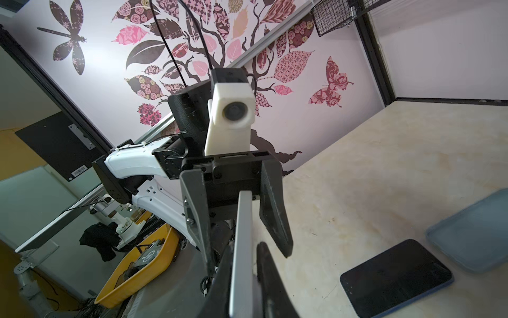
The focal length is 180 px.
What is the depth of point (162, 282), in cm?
65.2
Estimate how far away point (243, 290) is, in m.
0.06
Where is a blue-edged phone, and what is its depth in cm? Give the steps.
Pixel: (404, 274)
Opposite edges: (350, 301), (435, 258)
Size in the image = √((435 − 350)² + (301 − 258)²) = 95 px
Actual size ≈ 14.4 cm
Distance = focal length × actual size ÷ size in the image = 180 × 14.4 ÷ 95 = 27.3 cm
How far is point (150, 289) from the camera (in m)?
0.65
